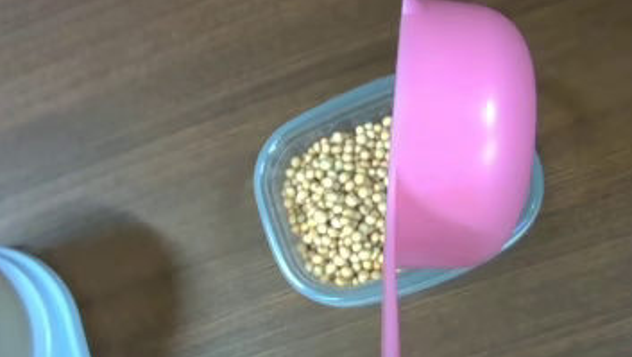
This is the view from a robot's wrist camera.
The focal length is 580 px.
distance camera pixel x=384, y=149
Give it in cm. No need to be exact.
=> 36 cm
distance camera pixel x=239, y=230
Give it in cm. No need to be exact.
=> 42 cm
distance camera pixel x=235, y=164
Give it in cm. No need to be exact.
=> 44 cm
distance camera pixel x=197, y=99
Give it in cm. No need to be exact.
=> 45 cm
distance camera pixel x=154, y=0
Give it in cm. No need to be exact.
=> 48 cm
